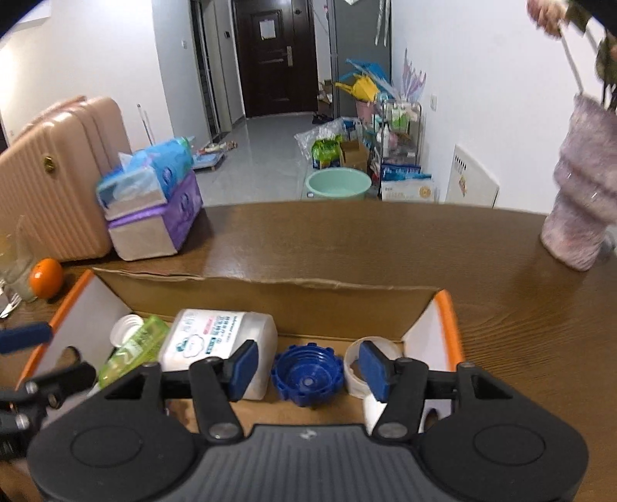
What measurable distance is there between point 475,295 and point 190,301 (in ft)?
0.95

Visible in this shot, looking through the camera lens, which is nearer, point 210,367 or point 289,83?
point 210,367

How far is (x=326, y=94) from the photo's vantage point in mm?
3202

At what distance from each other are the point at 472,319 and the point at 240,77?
468.0 centimetres

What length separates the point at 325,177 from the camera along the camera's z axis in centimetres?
184.1

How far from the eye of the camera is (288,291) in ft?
0.71

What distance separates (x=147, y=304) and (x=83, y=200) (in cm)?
18.9

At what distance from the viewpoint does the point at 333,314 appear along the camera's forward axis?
227mm

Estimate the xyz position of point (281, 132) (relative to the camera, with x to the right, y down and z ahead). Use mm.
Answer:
(-374, -1859, 3309)

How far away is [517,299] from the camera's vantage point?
0.875 ft

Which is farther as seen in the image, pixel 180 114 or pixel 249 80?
pixel 249 80

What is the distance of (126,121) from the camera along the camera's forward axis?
6.511 feet

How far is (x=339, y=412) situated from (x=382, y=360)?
0.12 m

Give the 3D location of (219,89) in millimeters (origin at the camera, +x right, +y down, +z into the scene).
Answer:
(-1213, -2522, 3078)

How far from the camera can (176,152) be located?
342 millimetres

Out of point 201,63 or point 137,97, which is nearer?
point 137,97

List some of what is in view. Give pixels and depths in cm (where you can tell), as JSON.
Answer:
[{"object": "open cardboard box", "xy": [270, 301], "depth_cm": 22.7}, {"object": "tape roll", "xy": [357, 371]}, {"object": "green bottle", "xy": [131, 353], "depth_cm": 21.1}, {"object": "white lid", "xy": [125, 328], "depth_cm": 24.8}, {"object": "white jar", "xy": [216, 340], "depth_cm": 20.4}, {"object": "blue cap", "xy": [307, 379], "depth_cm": 21.0}]

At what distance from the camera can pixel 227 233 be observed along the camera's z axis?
1.252 ft
